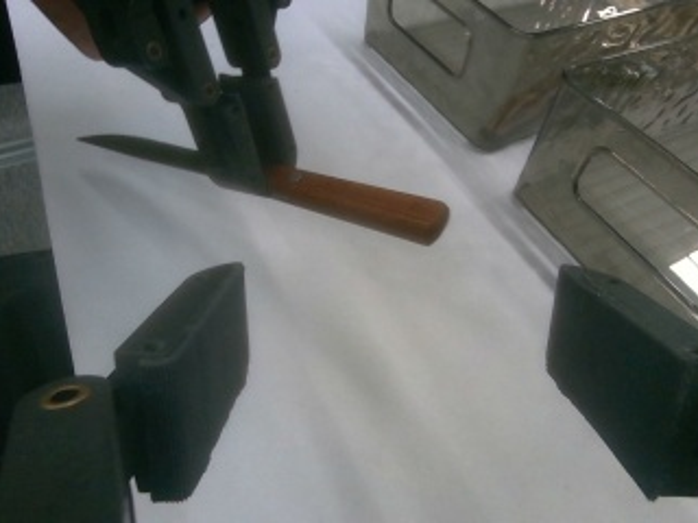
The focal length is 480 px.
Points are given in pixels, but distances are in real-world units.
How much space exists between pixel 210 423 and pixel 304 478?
0.113 metres

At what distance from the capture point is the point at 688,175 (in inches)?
7.01

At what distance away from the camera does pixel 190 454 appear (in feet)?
0.225

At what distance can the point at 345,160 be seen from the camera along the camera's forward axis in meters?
0.281

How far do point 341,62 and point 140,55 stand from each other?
0.231 meters

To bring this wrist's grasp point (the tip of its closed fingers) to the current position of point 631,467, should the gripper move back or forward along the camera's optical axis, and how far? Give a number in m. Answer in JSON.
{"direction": "back", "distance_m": 0.037}

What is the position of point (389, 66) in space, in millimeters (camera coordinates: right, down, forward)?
(29, -142, 345)

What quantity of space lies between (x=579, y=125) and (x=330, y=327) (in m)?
0.146

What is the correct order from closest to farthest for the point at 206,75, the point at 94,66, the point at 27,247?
the point at 206,75, the point at 94,66, the point at 27,247

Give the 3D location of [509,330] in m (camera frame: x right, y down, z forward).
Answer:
(0.074, 0.032, 0.219)

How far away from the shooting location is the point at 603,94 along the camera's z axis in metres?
0.243

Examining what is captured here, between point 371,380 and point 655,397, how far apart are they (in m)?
0.137

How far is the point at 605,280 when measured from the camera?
3.49 inches

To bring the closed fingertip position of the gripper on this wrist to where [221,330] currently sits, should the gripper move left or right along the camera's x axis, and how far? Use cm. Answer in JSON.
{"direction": "left", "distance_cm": 3.2}

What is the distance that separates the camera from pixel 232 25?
0.560 ft

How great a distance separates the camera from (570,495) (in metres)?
0.177

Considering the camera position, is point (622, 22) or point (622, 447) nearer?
point (622, 447)

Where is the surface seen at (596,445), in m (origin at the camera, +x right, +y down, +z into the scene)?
(0.100, 0.075, 0.190)

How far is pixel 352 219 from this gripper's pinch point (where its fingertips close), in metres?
0.066

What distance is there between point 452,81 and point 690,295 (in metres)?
0.175

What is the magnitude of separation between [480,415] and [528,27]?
0.340 meters

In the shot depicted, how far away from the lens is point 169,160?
0.265 metres

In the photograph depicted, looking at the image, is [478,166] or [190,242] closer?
[190,242]

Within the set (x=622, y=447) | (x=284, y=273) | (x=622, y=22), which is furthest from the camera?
(x=622, y=22)

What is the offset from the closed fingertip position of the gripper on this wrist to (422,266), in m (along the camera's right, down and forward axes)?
(0.026, -0.004, 0.125)

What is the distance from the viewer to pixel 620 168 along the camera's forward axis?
203 mm

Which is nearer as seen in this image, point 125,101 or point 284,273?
point 284,273
